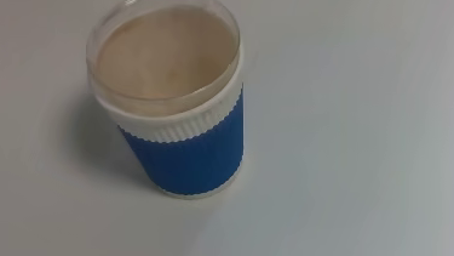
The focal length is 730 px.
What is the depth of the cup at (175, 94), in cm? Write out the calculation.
Physical size ≈ 6.8 cm
Endpoints: (93, 94), (241, 94)
Size in the image = 241 - 93 = 148 px
Distance from the camera = focal length · physical size / size in the image = 730 · 6.8 / 148 = 33.5 cm
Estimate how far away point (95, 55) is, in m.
0.342
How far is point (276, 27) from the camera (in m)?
0.482
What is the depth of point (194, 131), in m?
0.342
